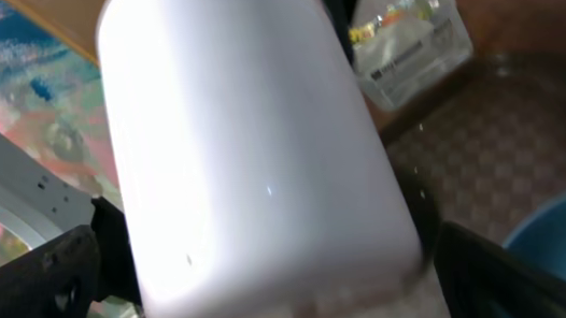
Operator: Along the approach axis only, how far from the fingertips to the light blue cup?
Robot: 8.2cm
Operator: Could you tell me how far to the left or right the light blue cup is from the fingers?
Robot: 17.0cm right
